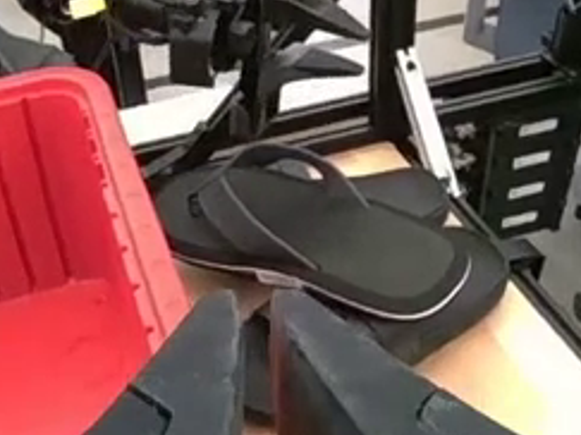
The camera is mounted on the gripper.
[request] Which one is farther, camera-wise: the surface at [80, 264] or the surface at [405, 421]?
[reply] The surface at [80, 264]
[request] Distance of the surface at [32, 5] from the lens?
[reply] About 613 mm
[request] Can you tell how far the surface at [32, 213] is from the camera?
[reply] About 611 mm
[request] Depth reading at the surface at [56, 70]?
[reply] About 566 mm
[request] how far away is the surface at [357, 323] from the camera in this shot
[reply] About 565 mm
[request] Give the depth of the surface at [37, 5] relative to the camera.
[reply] About 611 mm
